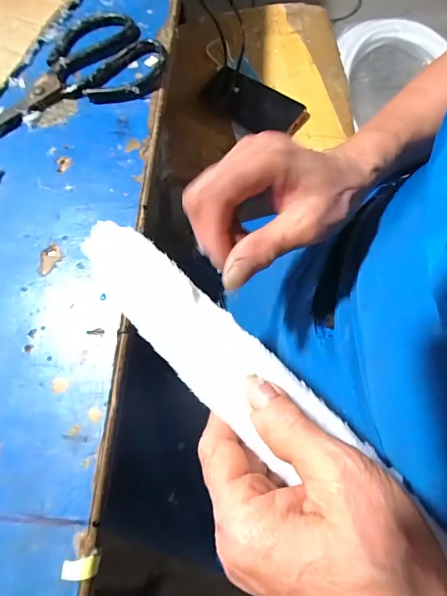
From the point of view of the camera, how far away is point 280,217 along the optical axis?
19.8 centimetres

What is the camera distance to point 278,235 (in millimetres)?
194

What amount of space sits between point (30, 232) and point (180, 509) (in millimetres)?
290

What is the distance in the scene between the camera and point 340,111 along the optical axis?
56.0 centimetres

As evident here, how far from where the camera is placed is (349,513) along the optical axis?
0.410 ft

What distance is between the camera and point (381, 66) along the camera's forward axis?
1.086 m

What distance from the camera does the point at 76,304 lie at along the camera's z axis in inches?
11.08

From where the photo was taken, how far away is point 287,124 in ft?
1.821

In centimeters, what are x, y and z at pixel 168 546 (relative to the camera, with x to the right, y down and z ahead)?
(-5.0, 23.7, 38.7)

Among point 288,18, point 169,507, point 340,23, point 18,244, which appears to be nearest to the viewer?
point 18,244

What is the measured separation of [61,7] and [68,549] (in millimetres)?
458

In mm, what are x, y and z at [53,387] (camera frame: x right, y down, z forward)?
(-111, 58, 266)

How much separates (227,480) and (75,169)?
0.890 feet

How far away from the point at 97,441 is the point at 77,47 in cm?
34.4

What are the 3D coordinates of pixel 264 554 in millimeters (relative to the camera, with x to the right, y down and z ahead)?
(15, 85, 130)

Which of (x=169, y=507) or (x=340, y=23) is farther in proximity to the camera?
(x=340, y=23)

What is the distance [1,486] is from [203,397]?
16.1cm

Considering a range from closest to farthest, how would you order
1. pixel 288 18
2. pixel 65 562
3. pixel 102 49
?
pixel 65 562, pixel 102 49, pixel 288 18

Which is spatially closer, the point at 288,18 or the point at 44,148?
the point at 44,148

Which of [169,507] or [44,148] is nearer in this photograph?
[44,148]

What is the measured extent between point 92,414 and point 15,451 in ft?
0.166

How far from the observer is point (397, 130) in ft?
0.776

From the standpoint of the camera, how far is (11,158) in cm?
32.2
